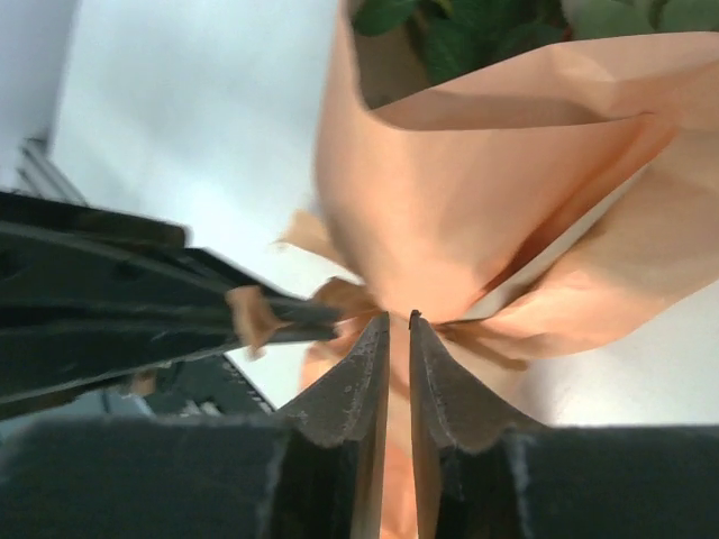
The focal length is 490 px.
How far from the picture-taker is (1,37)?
22.87 inches

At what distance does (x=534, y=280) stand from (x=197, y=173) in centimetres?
34.0

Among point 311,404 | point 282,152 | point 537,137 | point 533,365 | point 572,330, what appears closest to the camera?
point 311,404

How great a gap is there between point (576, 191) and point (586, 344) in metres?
0.08

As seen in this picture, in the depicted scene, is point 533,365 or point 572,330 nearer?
point 572,330

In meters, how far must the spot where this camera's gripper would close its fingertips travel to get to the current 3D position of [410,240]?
0.04

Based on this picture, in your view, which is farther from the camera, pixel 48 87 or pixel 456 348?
pixel 48 87

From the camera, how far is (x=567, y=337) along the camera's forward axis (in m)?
0.20

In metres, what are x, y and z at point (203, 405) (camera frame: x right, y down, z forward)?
(-0.139, 0.123, 0.450)

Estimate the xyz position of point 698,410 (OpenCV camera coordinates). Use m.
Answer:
(0.159, 0.066, 0.212)

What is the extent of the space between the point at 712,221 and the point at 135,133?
0.50 metres

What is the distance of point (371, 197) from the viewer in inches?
6.68

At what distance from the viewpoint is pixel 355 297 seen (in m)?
0.23

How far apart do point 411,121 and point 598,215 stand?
0.08 metres

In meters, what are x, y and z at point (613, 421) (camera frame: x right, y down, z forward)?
(0.130, 0.078, 0.236)

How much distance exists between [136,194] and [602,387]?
45.9cm

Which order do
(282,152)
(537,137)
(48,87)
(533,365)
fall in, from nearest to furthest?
1. (537,137)
2. (533,365)
3. (282,152)
4. (48,87)

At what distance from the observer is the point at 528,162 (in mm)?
150

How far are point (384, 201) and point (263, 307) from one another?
0.06 meters

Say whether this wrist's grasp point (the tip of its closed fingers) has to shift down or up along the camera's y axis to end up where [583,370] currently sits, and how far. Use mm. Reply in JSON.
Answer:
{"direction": "down", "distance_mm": 36}

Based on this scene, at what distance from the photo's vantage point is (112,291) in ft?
0.54

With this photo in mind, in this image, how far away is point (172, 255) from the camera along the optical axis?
208mm

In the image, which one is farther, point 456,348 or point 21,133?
point 21,133

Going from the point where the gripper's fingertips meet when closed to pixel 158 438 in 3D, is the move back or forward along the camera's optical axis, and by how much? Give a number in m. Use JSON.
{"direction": "back", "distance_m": 0.116}

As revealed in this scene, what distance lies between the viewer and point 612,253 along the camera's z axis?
17.0 cm

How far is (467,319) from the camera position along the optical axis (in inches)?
8.36

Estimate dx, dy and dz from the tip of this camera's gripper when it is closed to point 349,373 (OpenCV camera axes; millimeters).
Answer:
(-14, 4, -51)
